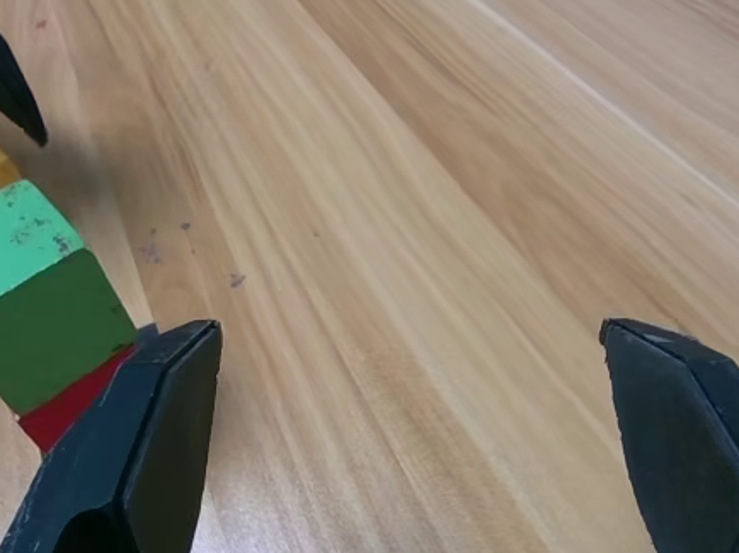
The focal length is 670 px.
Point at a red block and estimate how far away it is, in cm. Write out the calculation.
Location: (46, 424)
Opposite edges: (31, 438), (114, 355)
Span in pixels = sqrt((114 - 31)^2 + (438 - 355)^2) = 117 px
Real span ≈ 3.4 cm
Distance from the camera = focal length * real span / span in pixels = 670 * 3.4 / 117 = 19.5 cm
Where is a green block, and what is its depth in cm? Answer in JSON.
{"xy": [12, 285], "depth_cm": 16.3}
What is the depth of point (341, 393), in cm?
22.7
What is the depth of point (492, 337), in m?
0.24
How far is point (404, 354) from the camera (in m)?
0.23
